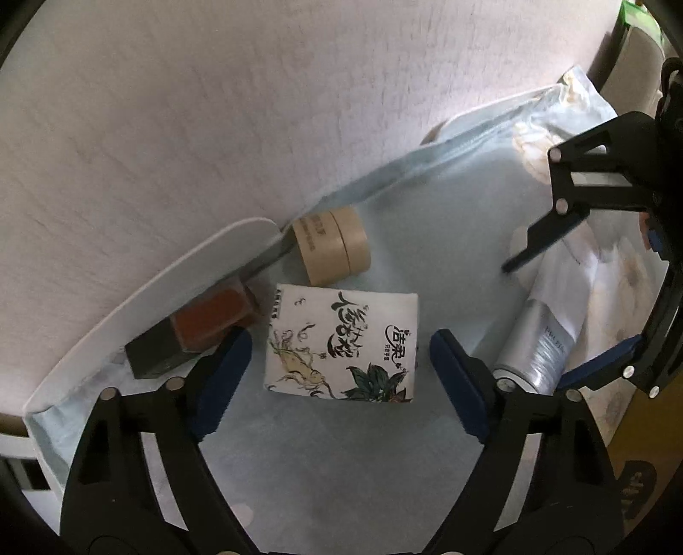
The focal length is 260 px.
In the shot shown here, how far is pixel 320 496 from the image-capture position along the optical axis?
0.331ft

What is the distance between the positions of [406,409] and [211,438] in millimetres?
103

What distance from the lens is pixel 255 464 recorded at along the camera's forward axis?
0.105 meters

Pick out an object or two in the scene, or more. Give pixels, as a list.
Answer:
- tissue pack [342, 341]

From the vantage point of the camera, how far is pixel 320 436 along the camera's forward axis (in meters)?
0.113

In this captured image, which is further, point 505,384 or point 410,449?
point 410,449

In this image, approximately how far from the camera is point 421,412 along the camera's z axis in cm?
11.8

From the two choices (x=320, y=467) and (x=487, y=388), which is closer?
(x=487, y=388)

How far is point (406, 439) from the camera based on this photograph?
0.113 metres

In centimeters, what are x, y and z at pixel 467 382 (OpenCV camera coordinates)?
(4.3, 3.5, 7.7)

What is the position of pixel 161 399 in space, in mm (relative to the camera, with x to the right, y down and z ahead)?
(-55, 37, 61)

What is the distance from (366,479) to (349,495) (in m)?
0.013

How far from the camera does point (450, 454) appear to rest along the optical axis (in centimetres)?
10.8

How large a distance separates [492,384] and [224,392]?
0.303 ft

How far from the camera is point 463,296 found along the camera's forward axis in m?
0.137

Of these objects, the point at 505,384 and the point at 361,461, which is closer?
the point at 505,384

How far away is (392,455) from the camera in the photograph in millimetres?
110
